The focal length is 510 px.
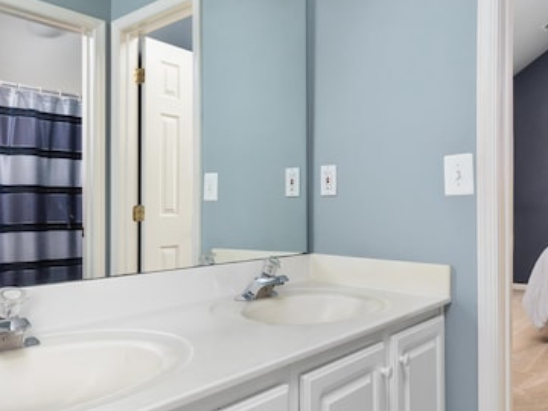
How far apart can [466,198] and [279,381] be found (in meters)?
0.88

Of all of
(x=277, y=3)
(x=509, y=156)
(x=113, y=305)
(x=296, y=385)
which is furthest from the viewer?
(x=277, y=3)

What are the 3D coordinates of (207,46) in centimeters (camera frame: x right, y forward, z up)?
(-21, 161, 51)

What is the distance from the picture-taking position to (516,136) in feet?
20.5

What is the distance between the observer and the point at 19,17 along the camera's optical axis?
115 centimetres

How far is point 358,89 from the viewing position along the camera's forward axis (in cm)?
180

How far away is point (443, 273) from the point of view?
5.15ft

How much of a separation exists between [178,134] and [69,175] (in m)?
0.37

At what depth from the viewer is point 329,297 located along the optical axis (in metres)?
1.67

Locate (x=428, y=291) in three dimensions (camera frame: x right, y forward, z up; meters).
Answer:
(0.49, 1.60, -0.27)

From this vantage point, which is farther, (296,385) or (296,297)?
(296,297)

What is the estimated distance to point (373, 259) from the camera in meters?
1.75

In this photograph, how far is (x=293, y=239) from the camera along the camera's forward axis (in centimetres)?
189

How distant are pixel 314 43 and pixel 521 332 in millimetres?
3150

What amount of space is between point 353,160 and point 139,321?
3.11 ft

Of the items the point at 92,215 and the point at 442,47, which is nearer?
the point at 92,215

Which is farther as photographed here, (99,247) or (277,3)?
(277,3)

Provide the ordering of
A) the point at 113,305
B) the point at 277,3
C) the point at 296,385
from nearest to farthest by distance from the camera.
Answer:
the point at 296,385 → the point at 113,305 → the point at 277,3

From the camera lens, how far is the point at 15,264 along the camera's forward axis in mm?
1127

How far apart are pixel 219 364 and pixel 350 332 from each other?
1.16ft

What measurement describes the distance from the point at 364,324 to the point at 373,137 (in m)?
0.77

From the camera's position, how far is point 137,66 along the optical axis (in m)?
1.41

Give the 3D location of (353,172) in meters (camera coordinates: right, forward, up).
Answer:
(0.29, 1.82, 0.12)
